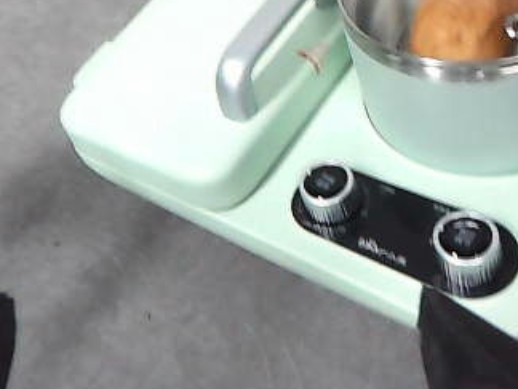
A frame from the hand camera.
| TCP to the orange-brown potato seen at (464, 8) along tool axis (cm) | 28.5 |
| side shift to align with the orange-brown potato seen at (464, 8) (cm; count left as positive) | -13.4 |
